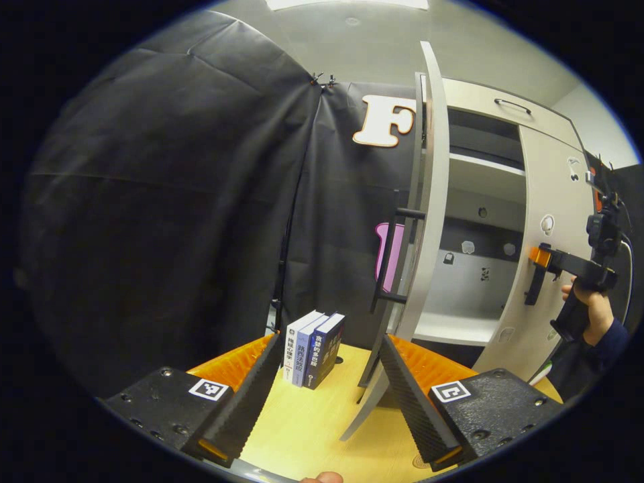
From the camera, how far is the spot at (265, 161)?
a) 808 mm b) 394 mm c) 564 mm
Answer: c
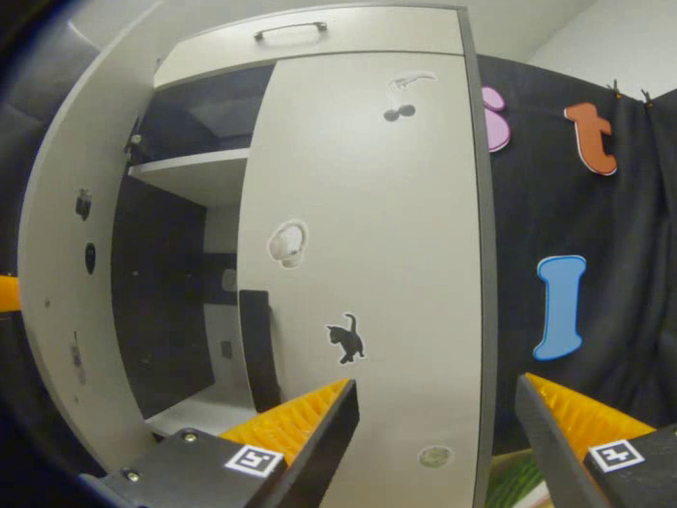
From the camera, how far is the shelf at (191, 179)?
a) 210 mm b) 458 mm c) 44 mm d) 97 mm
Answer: b
